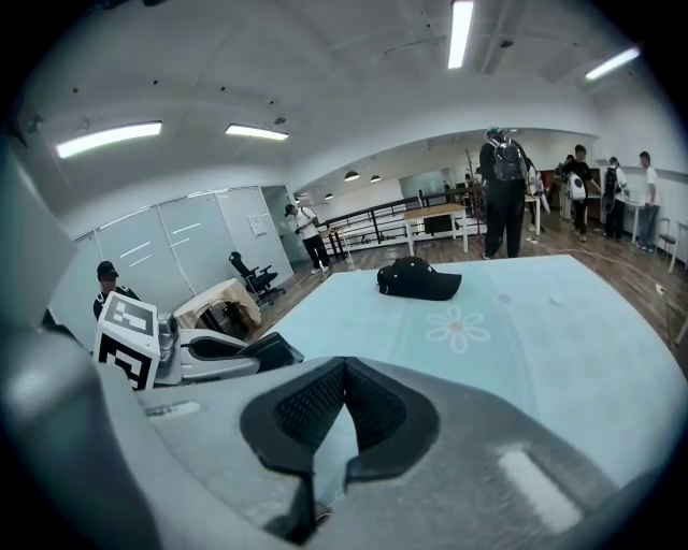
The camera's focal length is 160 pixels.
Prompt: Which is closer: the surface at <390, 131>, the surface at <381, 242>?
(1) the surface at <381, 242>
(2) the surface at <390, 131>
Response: (2) the surface at <390, 131>

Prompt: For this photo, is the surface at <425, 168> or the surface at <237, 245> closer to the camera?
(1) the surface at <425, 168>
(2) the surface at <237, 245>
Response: (2) the surface at <237, 245>

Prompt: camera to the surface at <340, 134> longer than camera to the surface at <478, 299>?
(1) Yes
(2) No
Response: (1) Yes

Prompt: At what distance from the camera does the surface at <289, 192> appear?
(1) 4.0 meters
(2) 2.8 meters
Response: (1) 4.0 meters

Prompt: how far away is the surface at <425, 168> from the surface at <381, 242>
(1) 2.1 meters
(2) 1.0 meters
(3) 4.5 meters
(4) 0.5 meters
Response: (3) 4.5 meters

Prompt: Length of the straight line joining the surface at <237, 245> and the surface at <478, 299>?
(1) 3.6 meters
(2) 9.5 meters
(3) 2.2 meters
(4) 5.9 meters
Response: (1) 3.6 meters

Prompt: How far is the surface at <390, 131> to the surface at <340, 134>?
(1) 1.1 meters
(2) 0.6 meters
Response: (1) 1.1 meters

